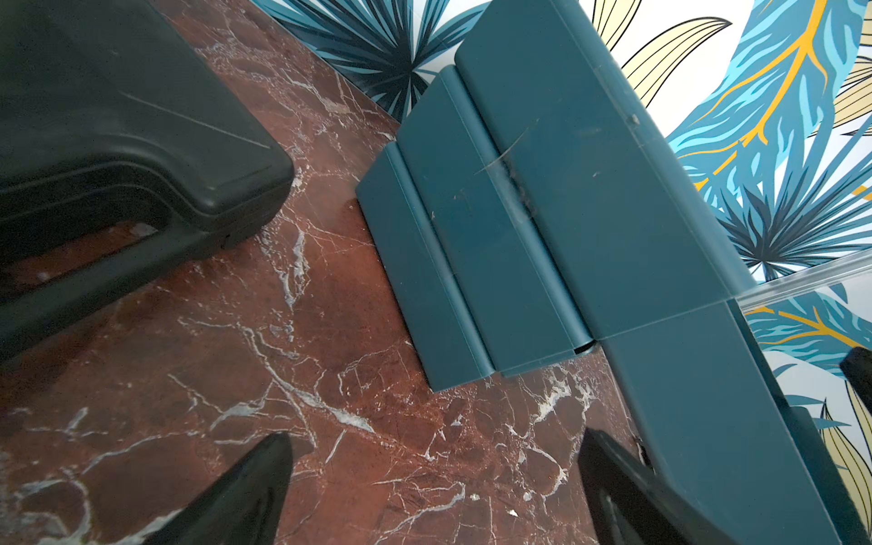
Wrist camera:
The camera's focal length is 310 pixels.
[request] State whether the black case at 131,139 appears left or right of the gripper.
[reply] left
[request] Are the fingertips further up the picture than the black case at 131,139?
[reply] no
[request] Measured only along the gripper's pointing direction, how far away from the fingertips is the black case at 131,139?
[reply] 9.5 cm
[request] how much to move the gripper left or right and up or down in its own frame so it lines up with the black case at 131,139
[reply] 14.5 cm to the left, 7.5 cm up
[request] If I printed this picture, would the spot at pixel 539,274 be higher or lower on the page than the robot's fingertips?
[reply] higher
